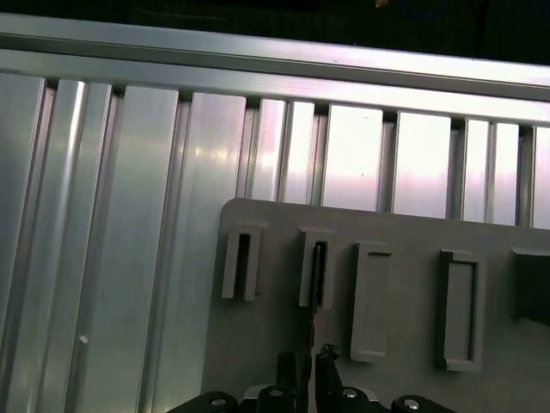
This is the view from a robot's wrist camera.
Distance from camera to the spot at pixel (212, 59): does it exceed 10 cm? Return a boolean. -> true
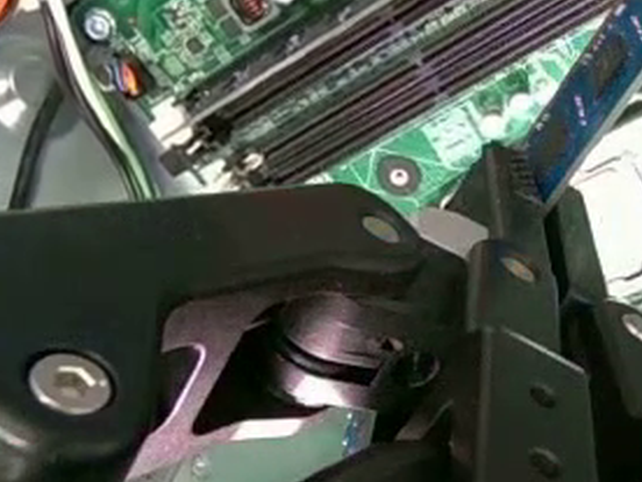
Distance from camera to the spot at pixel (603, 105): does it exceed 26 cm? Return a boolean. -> false
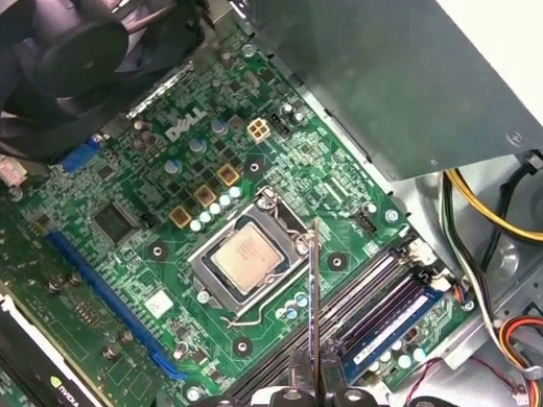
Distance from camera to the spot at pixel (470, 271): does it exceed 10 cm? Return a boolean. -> true
